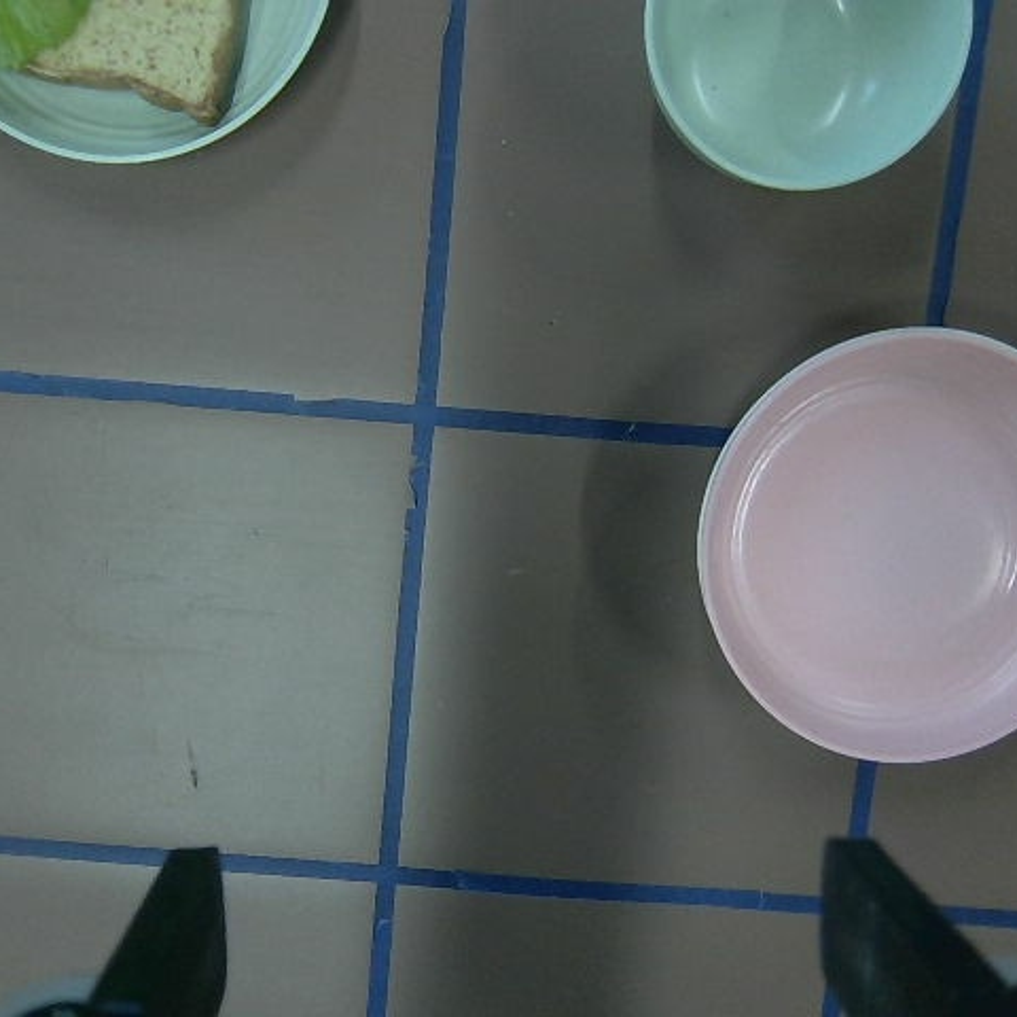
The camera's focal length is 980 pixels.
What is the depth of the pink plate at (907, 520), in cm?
46.9
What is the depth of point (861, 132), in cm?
44.2
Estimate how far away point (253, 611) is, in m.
0.497
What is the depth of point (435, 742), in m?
0.507
